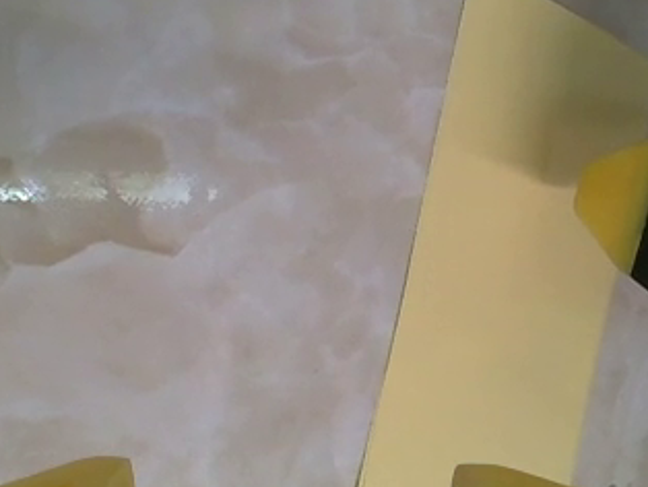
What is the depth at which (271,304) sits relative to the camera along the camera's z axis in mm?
186

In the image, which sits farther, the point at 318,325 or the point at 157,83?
the point at 318,325

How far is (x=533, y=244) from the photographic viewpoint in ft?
0.81

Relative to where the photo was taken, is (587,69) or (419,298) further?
(587,69)

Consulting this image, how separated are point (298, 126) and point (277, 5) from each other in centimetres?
2.7

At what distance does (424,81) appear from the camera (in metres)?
0.21

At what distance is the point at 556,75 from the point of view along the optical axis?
245 millimetres

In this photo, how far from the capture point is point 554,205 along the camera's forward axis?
0.25 meters

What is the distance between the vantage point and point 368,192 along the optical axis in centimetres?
20.1

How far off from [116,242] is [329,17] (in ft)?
0.24

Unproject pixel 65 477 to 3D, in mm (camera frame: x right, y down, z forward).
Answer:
(-27, 24, 84)

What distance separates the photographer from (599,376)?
280 mm

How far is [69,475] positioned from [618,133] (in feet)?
0.76

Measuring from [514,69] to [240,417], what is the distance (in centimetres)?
12.5

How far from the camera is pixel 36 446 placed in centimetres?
15.4

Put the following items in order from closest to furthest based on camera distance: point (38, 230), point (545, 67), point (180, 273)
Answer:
1. point (38, 230)
2. point (180, 273)
3. point (545, 67)

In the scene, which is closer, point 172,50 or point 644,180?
point 172,50

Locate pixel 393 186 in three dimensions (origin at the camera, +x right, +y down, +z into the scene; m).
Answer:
(0.017, -0.015, 0.207)

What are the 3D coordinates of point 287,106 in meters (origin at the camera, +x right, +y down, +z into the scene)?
(-0.008, -0.031, 0.182)

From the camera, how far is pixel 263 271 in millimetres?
183

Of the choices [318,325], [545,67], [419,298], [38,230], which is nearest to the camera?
[38,230]

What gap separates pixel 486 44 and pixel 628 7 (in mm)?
74

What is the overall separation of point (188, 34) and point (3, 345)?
7.1cm
